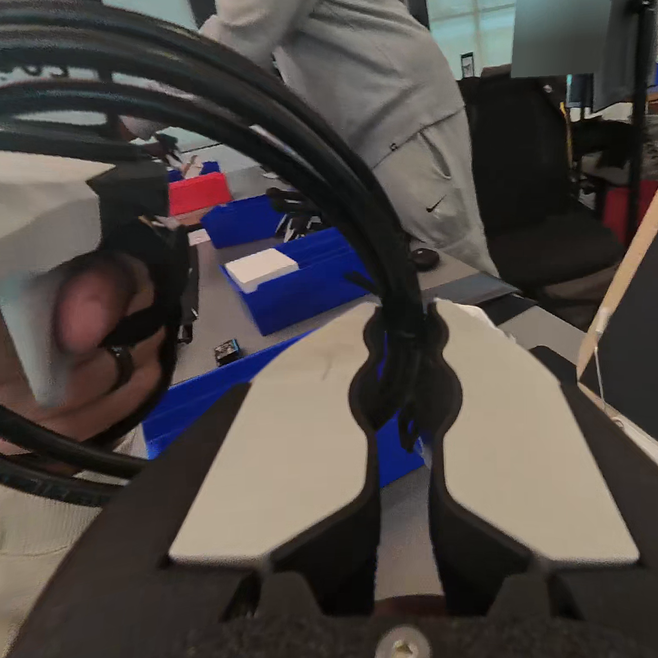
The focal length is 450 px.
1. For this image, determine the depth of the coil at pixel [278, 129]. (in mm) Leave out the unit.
95
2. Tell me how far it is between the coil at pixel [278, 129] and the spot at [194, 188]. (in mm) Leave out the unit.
2032
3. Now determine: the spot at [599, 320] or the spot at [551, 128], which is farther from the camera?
spot at [551, 128]
